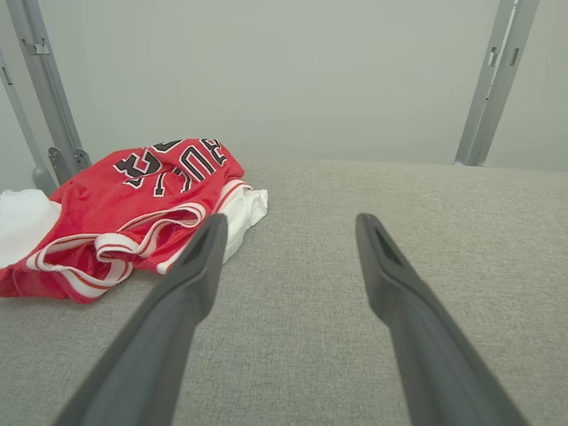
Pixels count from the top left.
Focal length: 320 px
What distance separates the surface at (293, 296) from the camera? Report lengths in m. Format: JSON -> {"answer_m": 0.254}
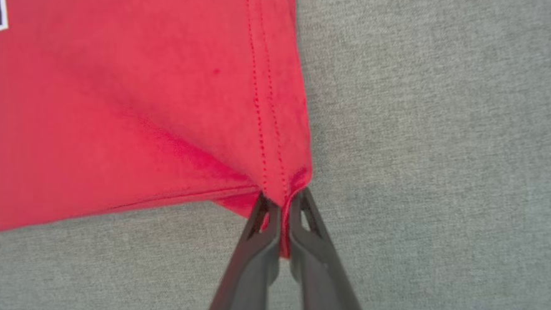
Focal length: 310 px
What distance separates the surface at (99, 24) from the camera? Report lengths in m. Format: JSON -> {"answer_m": 0.141}
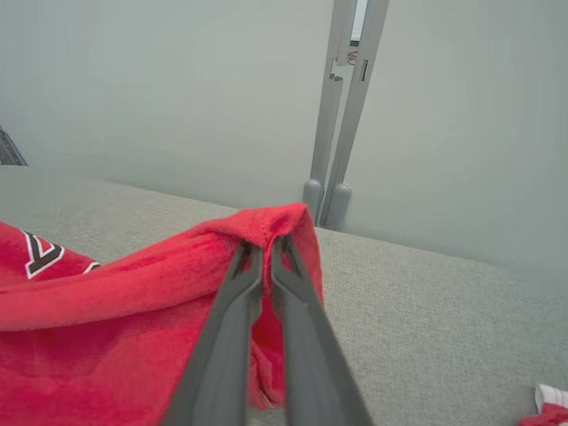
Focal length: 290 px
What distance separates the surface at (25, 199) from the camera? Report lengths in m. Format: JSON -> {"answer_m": 0.398}
